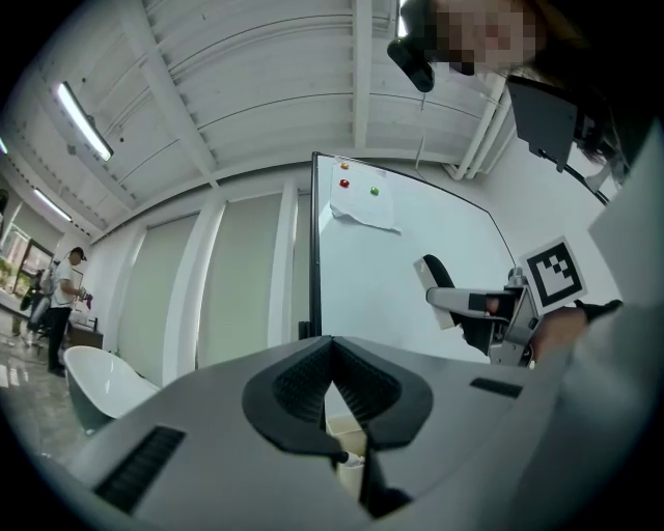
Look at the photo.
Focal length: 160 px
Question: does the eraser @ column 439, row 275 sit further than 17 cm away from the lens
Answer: yes

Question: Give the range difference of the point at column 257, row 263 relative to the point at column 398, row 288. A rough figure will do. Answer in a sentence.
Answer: The point at column 257, row 263 is farther from the camera than the point at column 398, row 288 by 100 cm.

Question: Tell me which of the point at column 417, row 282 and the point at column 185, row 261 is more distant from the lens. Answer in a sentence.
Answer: In terms of distance to the camera, between the point at column 417, row 282 and the point at column 185, row 261 the larger belongs to the point at column 185, row 261.

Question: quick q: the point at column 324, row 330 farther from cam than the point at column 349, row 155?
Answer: no

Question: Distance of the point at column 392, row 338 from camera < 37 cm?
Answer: yes

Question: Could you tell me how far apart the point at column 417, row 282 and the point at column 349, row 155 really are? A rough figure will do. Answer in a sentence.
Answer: From the point at column 417, row 282 to the point at column 349, row 155 it is 155 cm.

